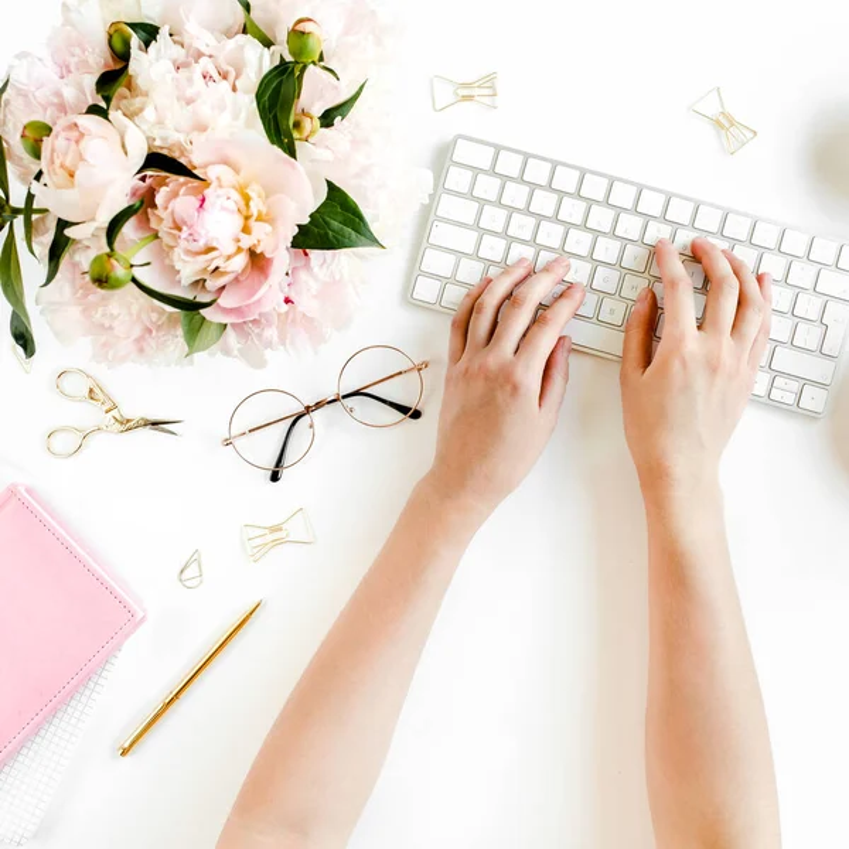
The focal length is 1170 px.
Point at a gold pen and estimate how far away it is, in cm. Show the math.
Location: (186, 684)
Opposite edges: (120, 756), (261, 602)
Size in pixels = sqrt((261 - 120)^2 + (756 - 602)^2) = 209 px
Actual size ≈ 13.5 cm
Distance from the camera = focal length * actual size / size in pixels = 1170 * 13.5 / 209 = 75.6 cm
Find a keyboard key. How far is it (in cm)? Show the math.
Location: (803, 365)
Opposite edges: (773, 357), (834, 374)
Size in pixels = sqrt((834 - 773)^2 + (374 - 357)^2) = 63 px
Actual size ≈ 4.0 cm
Distance from the camera = focal length * actual size / size in pixels = 1170 * 4.0 / 63 = 74.3 cm
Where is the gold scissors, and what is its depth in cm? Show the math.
Location: (111, 415)
Opposite edges: (53, 430), (181, 423)
Size in pixels = sqrt((181 - 53)^2 + (430 - 423)^2) = 128 px
Actual size ≈ 8.5 cm
Distance from the camera = focal length * actual size / size in pixels = 1170 * 8.5 / 128 = 77.7 cm
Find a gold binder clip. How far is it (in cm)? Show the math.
Location: (278, 535)
Opposite edges: (245, 546), (310, 525)
Size in pixels = sqrt((310 - 245)^2 + (546 - 525)^2) = 68 px
Actual size ≈ 4.5 cm
Distance from the camera = focal length * actual size / size in pixels = 1170 * 4.5 / 68 = 77.4 cm
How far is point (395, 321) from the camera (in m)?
0.76
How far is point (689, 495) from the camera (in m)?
0.73
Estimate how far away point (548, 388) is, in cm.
74.4
